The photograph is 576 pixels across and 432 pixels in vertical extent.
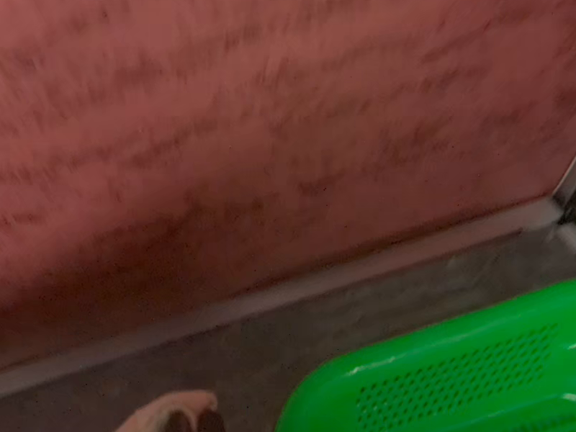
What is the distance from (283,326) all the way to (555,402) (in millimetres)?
193

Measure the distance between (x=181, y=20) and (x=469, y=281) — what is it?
1.092 ft

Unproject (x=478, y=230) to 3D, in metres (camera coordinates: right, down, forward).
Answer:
(0.162, 0.010, 0.479)

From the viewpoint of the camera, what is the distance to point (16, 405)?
406mm

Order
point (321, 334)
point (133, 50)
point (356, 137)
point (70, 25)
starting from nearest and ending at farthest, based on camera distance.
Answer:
1. point (70, 25)
2. point (133, 50)
3. point (356, 137)
4. point (321, 334)

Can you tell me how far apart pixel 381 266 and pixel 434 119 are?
0.477 feet

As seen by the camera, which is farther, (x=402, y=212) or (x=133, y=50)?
(x=402, y=212)

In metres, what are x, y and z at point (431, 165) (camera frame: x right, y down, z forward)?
(0.106, -0.039, 0.408)

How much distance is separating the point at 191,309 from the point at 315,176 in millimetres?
177

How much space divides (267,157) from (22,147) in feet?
0.511

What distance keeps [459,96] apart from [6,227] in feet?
1.026

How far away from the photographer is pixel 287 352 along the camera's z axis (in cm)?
42.7

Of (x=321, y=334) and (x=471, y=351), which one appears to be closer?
(x=471, y=351)

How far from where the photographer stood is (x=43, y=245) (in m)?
0.309

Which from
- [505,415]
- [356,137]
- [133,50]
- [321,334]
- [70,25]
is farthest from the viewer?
[321,334]

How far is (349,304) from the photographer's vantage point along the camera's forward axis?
44.7 centimetres

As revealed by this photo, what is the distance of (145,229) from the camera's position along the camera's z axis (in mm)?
337

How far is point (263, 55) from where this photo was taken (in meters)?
0.260

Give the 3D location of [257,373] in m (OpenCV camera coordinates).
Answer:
(-0.029, 0.121, 0.417)

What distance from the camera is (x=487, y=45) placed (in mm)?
326

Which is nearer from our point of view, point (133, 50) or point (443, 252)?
point (133, 50)

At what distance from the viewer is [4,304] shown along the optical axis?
1.136 feet

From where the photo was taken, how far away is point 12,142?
237 mm
